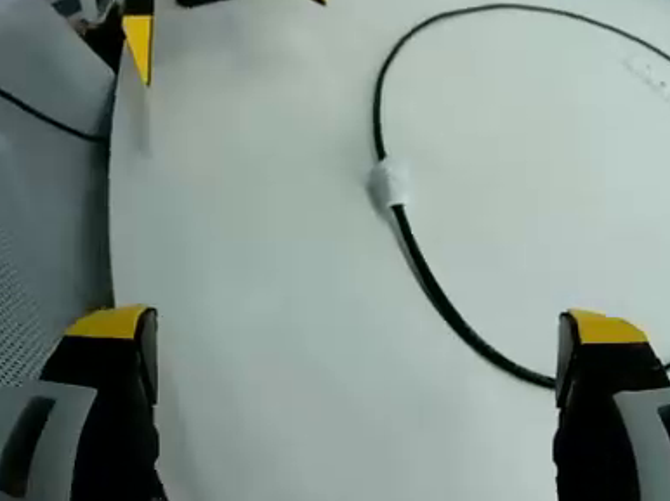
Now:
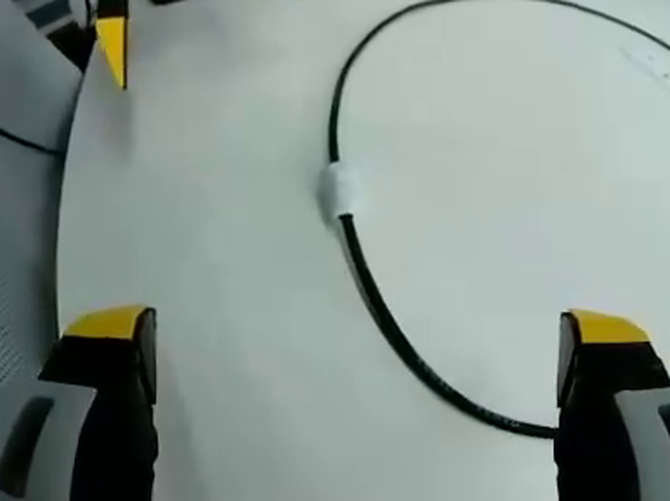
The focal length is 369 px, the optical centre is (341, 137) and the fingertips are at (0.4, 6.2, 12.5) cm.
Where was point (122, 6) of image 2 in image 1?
[149, 5]
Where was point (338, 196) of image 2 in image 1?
[389, 188]
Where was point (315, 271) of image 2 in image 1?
[371, 256]
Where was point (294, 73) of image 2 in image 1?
[326, 78]
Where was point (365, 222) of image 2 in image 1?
[413, 212]
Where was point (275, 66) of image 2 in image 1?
[303, 71]
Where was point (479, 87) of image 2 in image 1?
[501, 94]
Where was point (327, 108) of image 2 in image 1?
[368, 109]
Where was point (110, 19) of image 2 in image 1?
[137, 18]
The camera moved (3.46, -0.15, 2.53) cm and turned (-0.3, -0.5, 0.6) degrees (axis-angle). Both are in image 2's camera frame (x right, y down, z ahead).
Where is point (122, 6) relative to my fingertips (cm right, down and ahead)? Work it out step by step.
Same point in image 1: (149, 5)
Lens distortion: too large to triangulate
Depth by eye ≈ 20.6 cm
Right of the camera ≈ -14.8 cm
Down from the camera ≈ -8.9 cm
From the fingertips = (right, down, depth) - fingertips = (-14.8, -8.9, 20.6) - (0.4, 6.2, 12.5) = (-15.2, -15.1, 8.1) cm
Is that point where the fingertips would close? no
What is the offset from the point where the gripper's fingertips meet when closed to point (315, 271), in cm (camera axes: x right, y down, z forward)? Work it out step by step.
Same point in image 1: (371, 256)
Lens distortion: too large to triangulate
Depth by eye ≈ 18.8 cm
Right of the camera ≈ -1.4 cm
Down from the camera ≈ 7.2 cm
From the fingertips = (right, down, depth) - fingertips = (-1.4, 7.2, 18.8) - (0.4, 6.2, 12.5) = (-1.8, 1.0, 6.3) cm
Is that point where the fingertips would close? no
